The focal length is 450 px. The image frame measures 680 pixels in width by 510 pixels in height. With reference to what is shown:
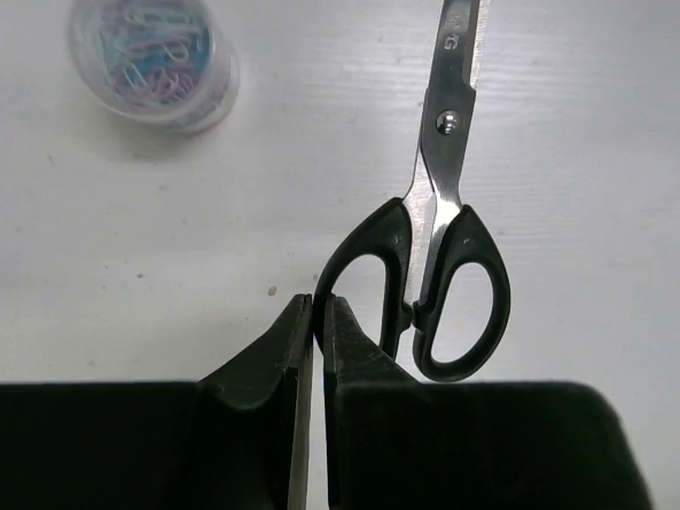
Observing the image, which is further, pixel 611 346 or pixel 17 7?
pixel 611 346

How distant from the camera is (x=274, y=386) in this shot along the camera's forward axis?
0.074 metres

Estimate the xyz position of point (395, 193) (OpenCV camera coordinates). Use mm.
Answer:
(29, -33, 241)

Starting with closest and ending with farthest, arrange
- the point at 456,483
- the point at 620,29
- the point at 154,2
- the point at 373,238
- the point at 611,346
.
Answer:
1. the point at 456,483
2. the point at 373,238
3. the point at 154,2
4. the point at 620,29
5. the point at 611,346

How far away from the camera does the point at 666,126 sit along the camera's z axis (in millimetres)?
245

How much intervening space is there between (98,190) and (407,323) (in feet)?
0.584

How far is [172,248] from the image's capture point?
9.33 inches

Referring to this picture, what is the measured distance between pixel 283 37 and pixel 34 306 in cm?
19.3

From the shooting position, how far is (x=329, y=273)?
0.460 ft

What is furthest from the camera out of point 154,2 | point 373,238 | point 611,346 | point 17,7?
point 611,346

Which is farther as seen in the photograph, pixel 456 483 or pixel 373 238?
pixel 373 238

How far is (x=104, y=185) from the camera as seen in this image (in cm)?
23.0

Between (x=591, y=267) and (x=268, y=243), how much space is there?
182 millimetres

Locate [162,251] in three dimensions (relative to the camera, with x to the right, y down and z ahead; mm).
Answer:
(-94, -2, 237)

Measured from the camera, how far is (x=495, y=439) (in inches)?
1.24

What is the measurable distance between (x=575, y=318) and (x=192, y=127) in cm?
23.4

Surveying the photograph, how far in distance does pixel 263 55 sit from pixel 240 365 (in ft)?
0.612

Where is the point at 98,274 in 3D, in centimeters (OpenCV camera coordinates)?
(-12.9, 1.0, 23.6)

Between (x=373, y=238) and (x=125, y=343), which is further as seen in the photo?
(x=125, y=343)

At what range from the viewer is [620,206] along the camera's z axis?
0.250m

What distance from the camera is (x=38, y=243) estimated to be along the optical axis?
0.232 m

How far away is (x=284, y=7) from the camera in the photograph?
0.224 meters
